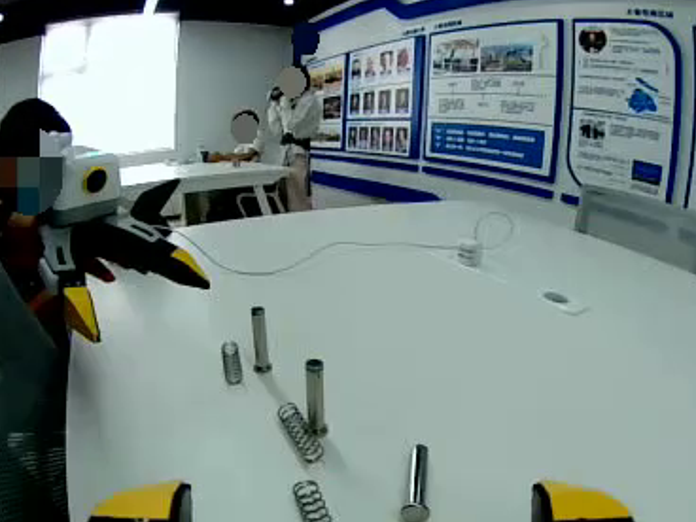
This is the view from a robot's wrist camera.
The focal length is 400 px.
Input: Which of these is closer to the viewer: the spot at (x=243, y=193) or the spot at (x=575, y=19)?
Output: The spot at (x=575, y=19) sits closer.
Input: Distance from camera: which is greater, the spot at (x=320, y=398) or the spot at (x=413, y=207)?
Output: The farther one is the spot at (x=413, y=207).
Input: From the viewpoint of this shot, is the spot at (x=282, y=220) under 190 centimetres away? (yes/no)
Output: yes
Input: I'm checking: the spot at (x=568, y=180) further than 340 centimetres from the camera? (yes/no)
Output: no
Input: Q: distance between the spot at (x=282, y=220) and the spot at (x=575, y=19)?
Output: 220.2 centimetres or so.
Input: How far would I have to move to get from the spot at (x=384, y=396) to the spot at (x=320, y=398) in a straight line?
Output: ~7.5 centimetres
